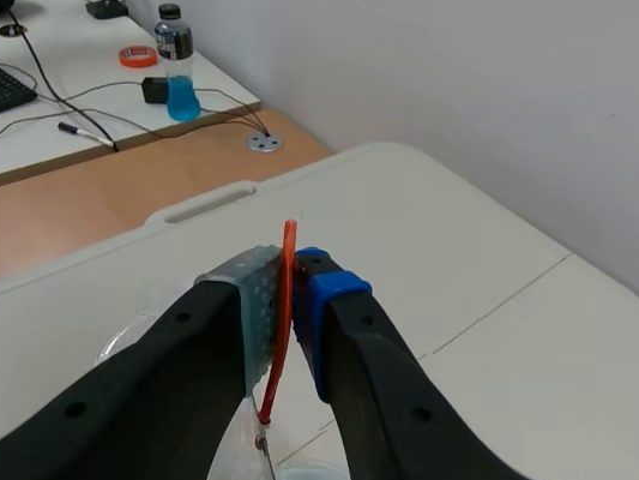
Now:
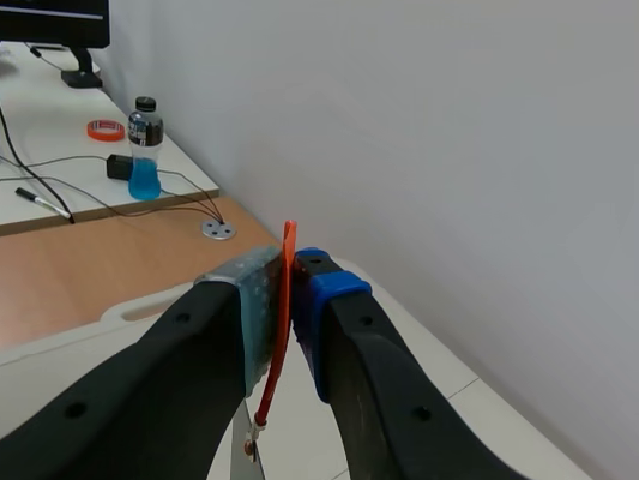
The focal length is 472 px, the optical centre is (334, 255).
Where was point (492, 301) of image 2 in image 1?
[578, 173]
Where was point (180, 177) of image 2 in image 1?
[219, 93]
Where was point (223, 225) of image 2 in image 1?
[269, 136]
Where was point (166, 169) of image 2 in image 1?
[203, 87]
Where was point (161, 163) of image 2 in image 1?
[197, 81]
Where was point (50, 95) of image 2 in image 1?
[79, 29]
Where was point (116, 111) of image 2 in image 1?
[146, 35]
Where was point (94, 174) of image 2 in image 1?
[131, 100]
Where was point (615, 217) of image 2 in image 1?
out of view
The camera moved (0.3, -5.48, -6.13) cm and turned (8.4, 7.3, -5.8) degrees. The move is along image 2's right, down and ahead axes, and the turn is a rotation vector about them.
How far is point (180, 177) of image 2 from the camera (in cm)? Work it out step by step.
Match in image 1: (219, 93)
Lens distortion: small
Corrected for the turn = (219, 93) rotated by (-8.4, -7.3, 5.8) degrees = (173, 149)
Parallax in y = 149 - 177 = -28 px
Pixels from centre = 149 - 255 = -106 px
Depth = (focal length * move down - pixels from centre * move ahead) / parallax = (472 * (-5.48) - (-106) * (-6.13)) / (-28) = (-2586.56 - 649.78) / (-28) = -3236.34 / (-28) = 115.6 cm
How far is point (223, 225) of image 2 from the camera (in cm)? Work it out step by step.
Match in image 1: (269, 136)
Lens distortion: small
Corrected for the turn = (269, 136) rotated by (-8.4, -7.3, 5.8) degrees = (218, 197)
Parallax in y = 197 - 225 = -28 px
Pixels from centre = 197 - 255 = -58 px
Depth = (focal length * move down - pixels from centre * move ahead) / parallax = (472 * (-5.48) - (-58) * (-6.13)) / (-28) = (-2586.56 - 355.54) / (-28) = -2942.1 / (-28) = 105.1 cm
